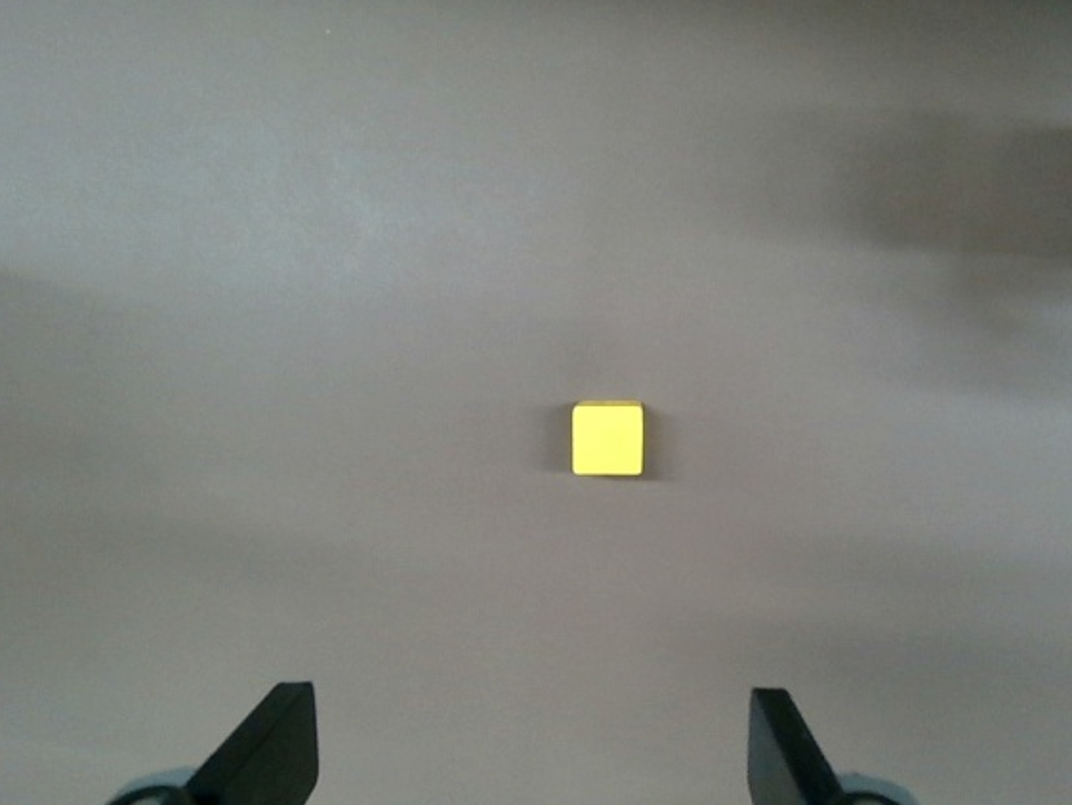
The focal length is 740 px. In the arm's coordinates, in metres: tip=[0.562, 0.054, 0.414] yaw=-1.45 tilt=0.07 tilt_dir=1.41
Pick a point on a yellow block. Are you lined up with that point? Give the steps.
Yellow block: pixel (607, 441)
Spot straight below the gripper: (605, 470)
Offset right in the image ≈ 0.002 m
Offset up in the image ≈ 0.021 m
Image right, in the arm's axes = (cos(yaw), sin(yaw)) = (cos(-1.45), sin(-1.45)) = (0.121, -0.993)
Image up, in the arm's axes = (-sin(yaw), cos(yaw)) = (0.993, 0.121)
Move = offset right · image right + offset up · image up = 0.002 · (0.121, -0.993) + 0.021 · (0.993, 0.121) = (0.021, 0.001) m
Goal = tip + move = (0.562, 0.054) + (0.021, 0.001) = (0.583, 0.055) m
Length of the move = √(0.021² + 0.001²) = 0.021 m
Lined up (within 0.02 m)? 0.021 ≥ 0.02, so no
